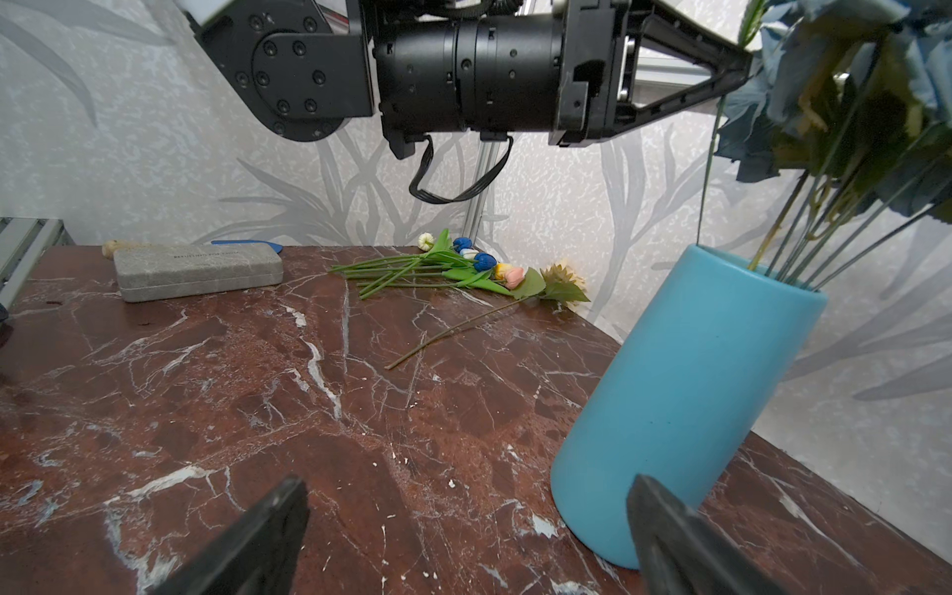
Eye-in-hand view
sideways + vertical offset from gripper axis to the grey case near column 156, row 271 To line the gripper up with the grey case near column 156, row 271 in its own frame, it should move 13.2 inches to the left and 2.1 inches down.
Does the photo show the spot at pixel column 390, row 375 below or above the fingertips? In the photo, the spot at pixel column 390, row 375 is above the fingertips.
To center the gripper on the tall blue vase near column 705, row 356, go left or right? To reach the tall blue vase near column 705, row 356, the hand has to go right.
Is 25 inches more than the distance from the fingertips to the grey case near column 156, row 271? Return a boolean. True
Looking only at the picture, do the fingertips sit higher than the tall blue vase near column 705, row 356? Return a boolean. False.
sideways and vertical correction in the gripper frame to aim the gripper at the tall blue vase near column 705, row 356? The alignment correction needed for the tall blue vase near column 705, row 356 in the gripper's own frame is 5.5 inches to the right and 1.0 inches down.
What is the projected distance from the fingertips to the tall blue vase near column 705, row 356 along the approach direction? Along where the gripper points, the separation between its tips and the tall blue vase near column 705, row 356 is 3.7 inches.
